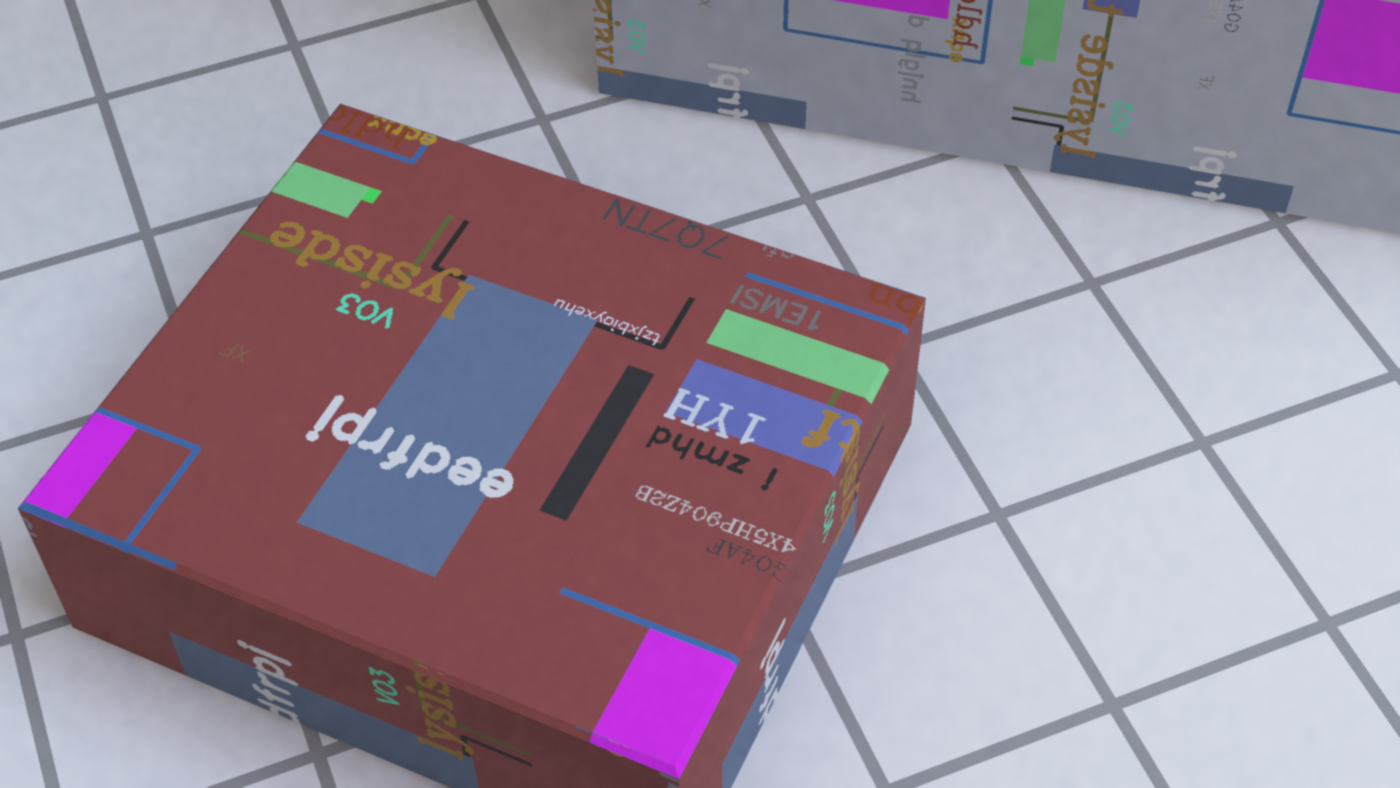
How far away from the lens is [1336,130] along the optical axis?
289 mm

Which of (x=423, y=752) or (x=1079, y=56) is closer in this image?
(x=423, y=752)

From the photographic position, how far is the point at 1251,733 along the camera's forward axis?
25.2 cm

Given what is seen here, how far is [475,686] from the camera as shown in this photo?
22.6 cm

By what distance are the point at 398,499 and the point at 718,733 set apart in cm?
4.6

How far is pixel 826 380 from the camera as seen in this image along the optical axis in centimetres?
25.1

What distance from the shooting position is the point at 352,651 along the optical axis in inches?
9.09

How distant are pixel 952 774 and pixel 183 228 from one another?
0.137m

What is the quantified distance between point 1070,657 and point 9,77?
0.185 metres

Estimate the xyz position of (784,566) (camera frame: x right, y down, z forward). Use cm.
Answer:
(0.9, 1.9, 23.5)

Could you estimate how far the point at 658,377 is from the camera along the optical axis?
0.251 meters

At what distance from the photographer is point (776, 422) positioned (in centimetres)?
24.7

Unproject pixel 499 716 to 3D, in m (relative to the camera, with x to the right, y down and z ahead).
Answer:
(-0.022, 0.035, 0.227)

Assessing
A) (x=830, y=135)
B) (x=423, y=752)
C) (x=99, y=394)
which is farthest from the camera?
(x=830, y=135)

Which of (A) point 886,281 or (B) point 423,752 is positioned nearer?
(B) point 423,752

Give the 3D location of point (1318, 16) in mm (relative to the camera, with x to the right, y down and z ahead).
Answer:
(81, -49, 275)

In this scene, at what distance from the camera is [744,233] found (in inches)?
11.92

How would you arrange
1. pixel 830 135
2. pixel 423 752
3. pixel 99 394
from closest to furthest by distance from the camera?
pixel 423 752 < pixel 99 394 < pixel 830 135

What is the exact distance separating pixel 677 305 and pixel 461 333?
0.027 metres

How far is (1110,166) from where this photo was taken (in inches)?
12.00

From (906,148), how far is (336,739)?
0.407 ft

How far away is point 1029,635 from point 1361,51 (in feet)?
0.295

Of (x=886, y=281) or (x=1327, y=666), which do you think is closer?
(x=1327, y=666)
